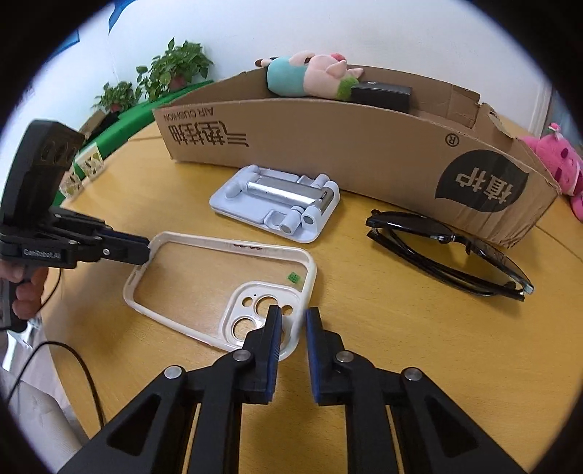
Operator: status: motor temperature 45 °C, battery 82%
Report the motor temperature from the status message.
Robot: 45 °C
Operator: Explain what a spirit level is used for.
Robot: A spirit level is used to check whether a surface is exactly horizontal or vertical.
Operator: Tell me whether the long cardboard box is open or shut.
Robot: open at the top
Operator: The spot seen at <219, 284>: more than 4in from the lens or not? Write 1 for yes and 0 for no.
Robot: 1
Operator: the depth at the black box seen at <382, 97>? [inches] Use a full sentence.
Robot: The distance from the camera to the black box seen at <382, 97> is 11.1in.
Operator: Okay, the long cardboard box seen at <345, 152> versus the surface at <172, 221>: which one's closer to the camera? Use a full sentence.
Robot: Between the long cardboard box seen at <345, 152> and the surface at <172, 221>, the one closer to the camera is the long cardboard box seen at <345, 152>.
Operator: What is the depth value of the spot seen at <310, 77>? [inches] Use a full sentence.
Robot: Looking through the camera, the spot seen at <310, 77> is about 12.6in away.
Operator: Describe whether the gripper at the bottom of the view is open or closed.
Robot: The gripper is slightly open, with a narrow gap between its black fingers.
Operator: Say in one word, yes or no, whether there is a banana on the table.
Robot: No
